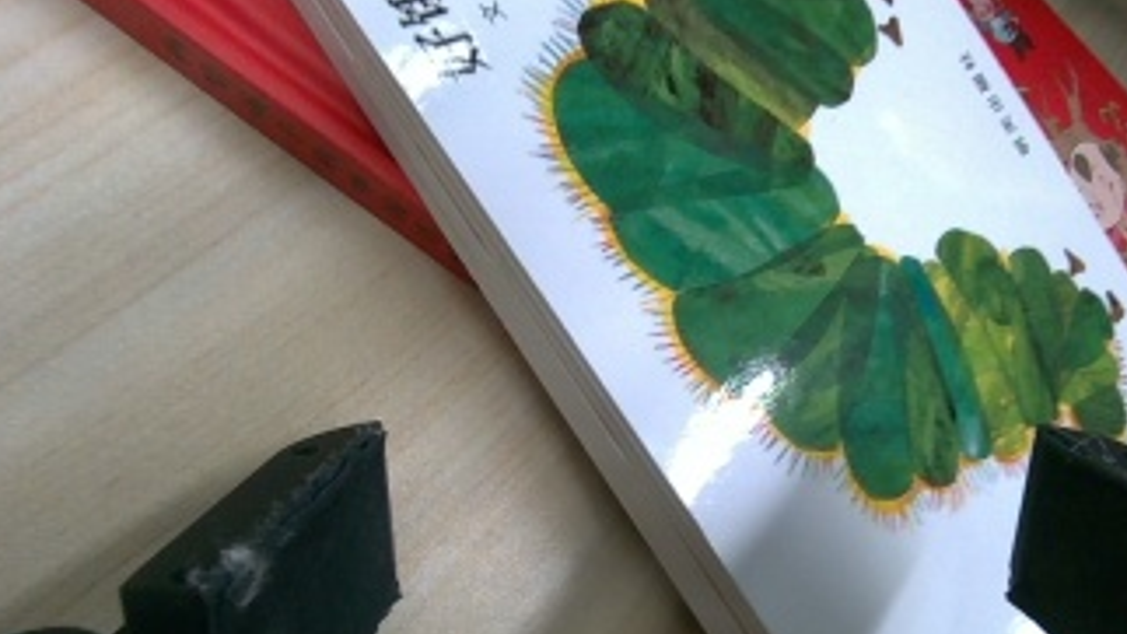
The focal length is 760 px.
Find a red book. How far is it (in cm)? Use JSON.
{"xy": [232, 36], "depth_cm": 10.5}
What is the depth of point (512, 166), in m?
0.106
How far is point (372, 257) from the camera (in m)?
0.117
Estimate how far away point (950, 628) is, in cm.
12.0
